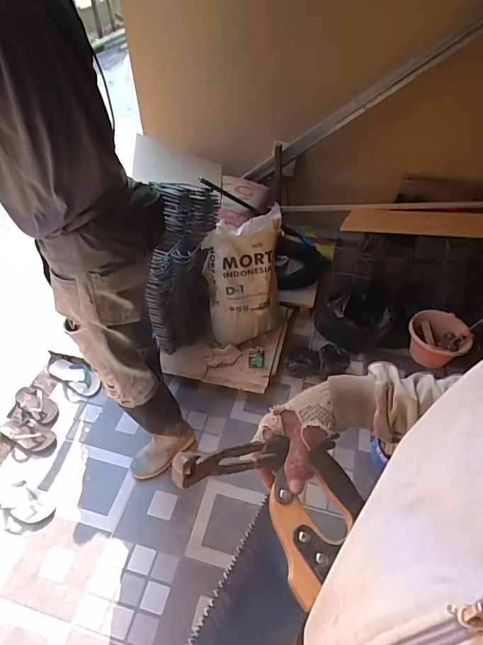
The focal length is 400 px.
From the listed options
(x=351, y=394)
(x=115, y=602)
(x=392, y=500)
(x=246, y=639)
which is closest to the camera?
(x=392, y=500)

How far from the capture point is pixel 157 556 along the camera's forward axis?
1.288 meters

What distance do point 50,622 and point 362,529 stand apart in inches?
50.98

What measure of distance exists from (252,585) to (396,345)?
1728 millimetres

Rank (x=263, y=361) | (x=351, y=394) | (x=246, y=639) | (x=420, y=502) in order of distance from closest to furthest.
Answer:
(x=420, y=502), (x=246, y=639), (x=351, y=394), (x=263, y=361)

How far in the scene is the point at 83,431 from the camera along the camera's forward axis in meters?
1.560

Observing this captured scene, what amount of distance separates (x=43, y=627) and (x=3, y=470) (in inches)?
21.80

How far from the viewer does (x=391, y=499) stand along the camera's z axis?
0.305 meters

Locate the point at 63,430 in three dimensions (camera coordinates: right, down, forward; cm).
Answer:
(-70.2, 42.6, 156.7)

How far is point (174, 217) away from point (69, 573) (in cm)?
121.0

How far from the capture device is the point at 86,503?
1402 mm

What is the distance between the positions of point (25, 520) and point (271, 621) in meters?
1.276

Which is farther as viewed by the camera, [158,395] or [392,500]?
[158,395]

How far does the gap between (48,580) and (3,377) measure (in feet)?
2.898

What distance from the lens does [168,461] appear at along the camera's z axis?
1.440 metres

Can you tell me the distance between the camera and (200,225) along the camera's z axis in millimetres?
1473

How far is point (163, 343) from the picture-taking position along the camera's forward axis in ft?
5.373

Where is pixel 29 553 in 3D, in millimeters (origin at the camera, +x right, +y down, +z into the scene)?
(-694, 757, 1301)

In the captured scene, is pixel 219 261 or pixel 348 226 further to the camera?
pixel 348 226

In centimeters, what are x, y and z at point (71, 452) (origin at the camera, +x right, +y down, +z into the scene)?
(-64.5, 49.4, 151.1)

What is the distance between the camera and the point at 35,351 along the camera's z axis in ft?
5.861

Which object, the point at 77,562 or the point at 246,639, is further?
the point at 77,562

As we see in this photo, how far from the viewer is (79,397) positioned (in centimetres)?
165.8
